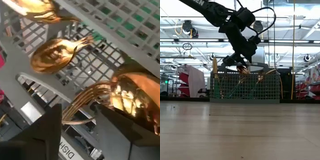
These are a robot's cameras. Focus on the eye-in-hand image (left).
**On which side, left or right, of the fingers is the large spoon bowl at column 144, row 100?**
From what I can see, right.

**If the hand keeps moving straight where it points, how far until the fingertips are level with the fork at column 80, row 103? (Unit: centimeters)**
Roughly 4 cm.

